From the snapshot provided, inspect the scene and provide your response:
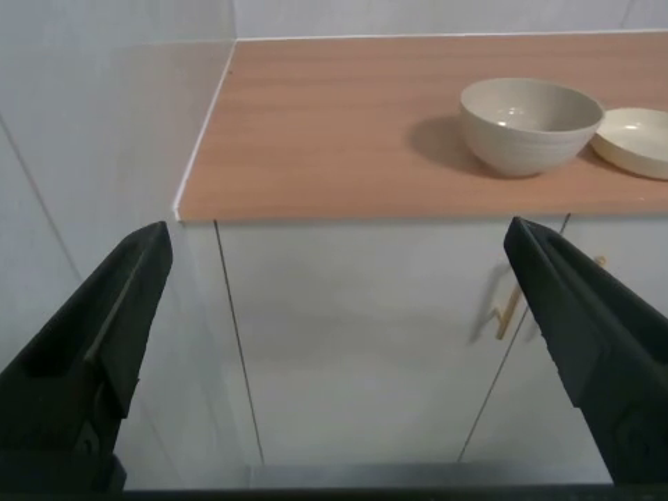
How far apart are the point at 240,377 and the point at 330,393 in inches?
5.86

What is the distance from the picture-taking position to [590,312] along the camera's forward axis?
93 mm

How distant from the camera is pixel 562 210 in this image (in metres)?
0.47

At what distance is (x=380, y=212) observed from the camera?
44.7 centimetres

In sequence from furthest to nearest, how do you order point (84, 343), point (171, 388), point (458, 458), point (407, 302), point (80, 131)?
point (458, 458)
point (407, 302)
point (171, 388)
point (80, 131)
point (84, 343)

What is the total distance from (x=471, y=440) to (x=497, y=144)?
646mm

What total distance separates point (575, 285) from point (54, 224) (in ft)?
0.75

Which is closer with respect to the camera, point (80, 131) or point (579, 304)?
point (579, 304)

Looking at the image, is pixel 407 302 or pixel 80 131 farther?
pixel 407 302

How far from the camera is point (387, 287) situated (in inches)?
21.53

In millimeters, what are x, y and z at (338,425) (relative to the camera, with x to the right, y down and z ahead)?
(7, 308, 792)

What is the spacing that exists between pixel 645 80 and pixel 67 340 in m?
0.91

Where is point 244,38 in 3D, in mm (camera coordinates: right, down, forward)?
(-173, -405, 854)

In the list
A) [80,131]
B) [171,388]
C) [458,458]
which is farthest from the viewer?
[458,458]

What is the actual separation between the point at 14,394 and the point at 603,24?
1.13 meters

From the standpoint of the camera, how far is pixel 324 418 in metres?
0.77

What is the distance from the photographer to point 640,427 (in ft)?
0.26

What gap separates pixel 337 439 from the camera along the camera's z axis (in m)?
0.83

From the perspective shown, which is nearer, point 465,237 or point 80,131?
point 80,131

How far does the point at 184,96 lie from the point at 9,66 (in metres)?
0.30

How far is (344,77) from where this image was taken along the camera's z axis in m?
0.72

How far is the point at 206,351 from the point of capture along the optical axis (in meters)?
0.54

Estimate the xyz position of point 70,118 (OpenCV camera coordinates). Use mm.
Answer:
(-144, -72, 238)
